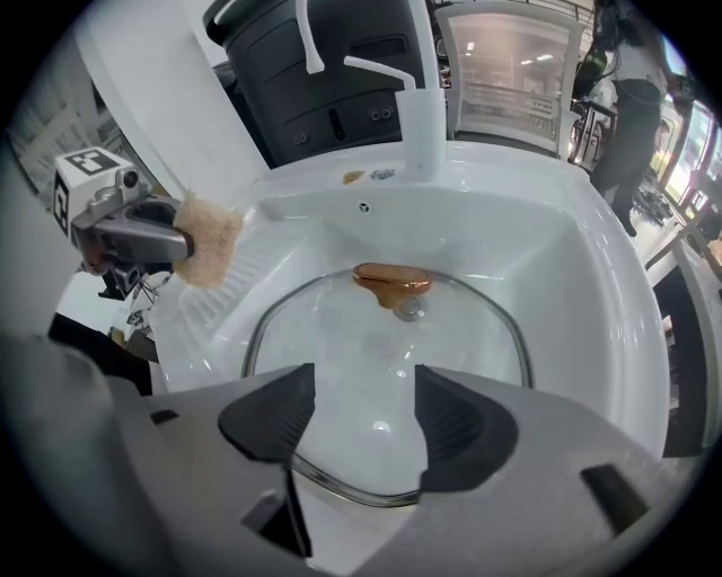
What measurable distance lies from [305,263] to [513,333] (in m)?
0.34

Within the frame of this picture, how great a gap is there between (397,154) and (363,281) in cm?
23.3

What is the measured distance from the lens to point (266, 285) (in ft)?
0.81

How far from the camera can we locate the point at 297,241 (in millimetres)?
291

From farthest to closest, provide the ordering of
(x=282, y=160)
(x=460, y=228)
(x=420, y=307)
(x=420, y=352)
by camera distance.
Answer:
(x=282, y=160)
(x=420, y=307)
(x=420, y=352)
(x=460, y=228)

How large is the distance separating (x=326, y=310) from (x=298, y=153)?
471 mm

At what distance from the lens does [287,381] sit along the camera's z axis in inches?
3.40

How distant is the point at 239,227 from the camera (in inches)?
4.78

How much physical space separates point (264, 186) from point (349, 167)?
0.25 m

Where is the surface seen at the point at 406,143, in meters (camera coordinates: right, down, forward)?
(0.050, -0.171, 0.171)

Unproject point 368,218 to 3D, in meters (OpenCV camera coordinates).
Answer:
(0.004, -0.107, 0.271)

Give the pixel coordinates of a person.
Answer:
(625,101)

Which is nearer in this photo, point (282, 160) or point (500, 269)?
point (500, 269)

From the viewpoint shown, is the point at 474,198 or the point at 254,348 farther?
the point at 474,198

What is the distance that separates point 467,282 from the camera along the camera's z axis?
0.847ft

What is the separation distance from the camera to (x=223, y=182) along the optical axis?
0.33 m

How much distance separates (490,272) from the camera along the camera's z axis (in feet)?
0.78

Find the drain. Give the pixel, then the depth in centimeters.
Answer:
(408, 307), 28.9 centimeters

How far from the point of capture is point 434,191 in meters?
0.20

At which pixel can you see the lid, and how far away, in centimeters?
[385, 337], 27.2 centimeters
